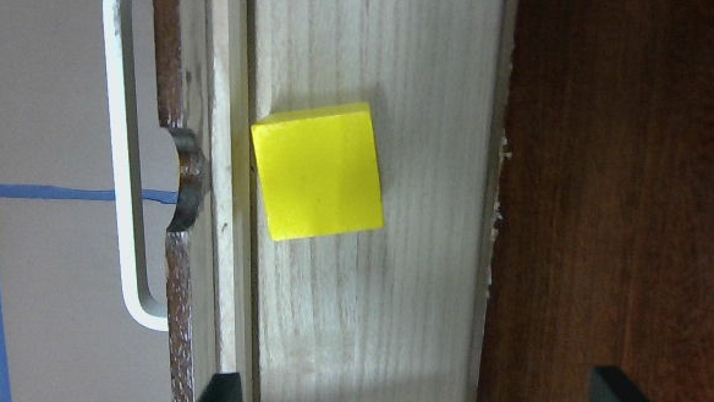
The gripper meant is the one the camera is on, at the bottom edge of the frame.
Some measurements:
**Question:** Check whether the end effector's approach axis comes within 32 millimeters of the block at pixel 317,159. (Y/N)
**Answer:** N

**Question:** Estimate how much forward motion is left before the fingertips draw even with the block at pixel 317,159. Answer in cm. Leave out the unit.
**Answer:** 7.8

